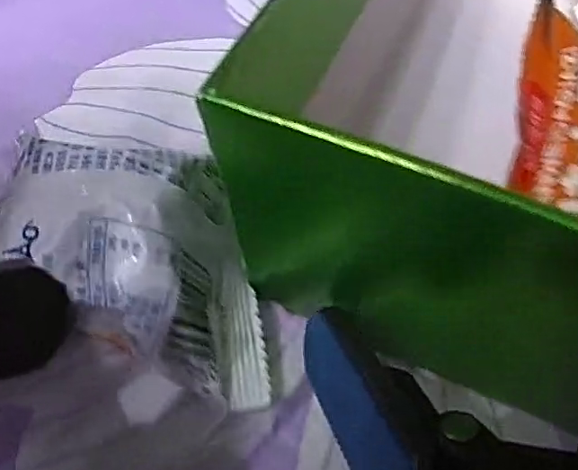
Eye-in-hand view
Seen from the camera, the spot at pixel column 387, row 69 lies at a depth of 0.179 m.
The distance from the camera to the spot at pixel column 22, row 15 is 0.216 m.
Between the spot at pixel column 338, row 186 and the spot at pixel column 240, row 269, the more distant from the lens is the spot at pixel column 240, row 269.
